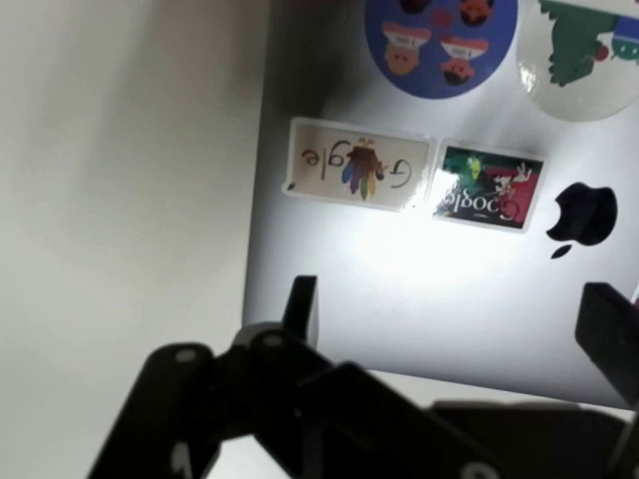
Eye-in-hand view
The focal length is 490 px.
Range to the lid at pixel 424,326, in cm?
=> Around 26.4 cm.
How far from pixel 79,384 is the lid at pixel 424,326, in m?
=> Looks like 0.209 m.
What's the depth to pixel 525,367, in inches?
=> Roughly 10.5 in.
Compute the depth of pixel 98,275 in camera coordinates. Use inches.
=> 10.8 in, roughly.
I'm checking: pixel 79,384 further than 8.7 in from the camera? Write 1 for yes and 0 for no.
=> 1
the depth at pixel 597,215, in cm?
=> About 22.9 cm.
